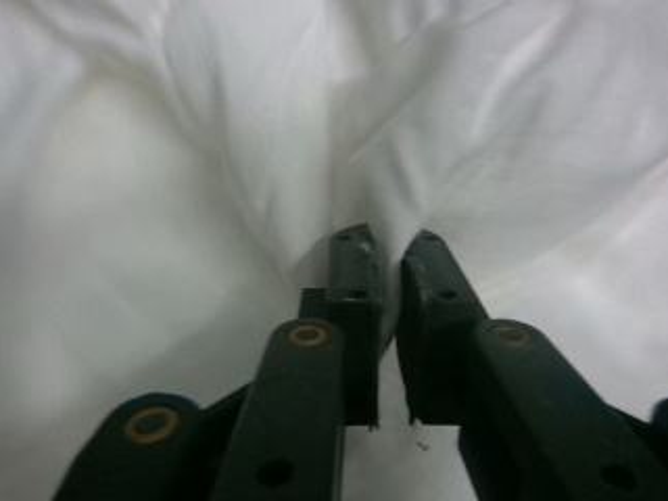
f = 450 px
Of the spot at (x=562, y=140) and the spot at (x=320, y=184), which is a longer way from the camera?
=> The spot at (x=562, y=140).
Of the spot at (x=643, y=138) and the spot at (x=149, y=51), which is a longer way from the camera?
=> The spot at (x=643, y=138).
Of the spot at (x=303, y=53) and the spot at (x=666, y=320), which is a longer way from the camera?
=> The spot at (x=666, y=320).
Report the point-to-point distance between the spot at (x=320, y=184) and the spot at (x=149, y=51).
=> 2.2 in.
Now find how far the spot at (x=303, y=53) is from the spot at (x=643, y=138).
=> 5.1 in.
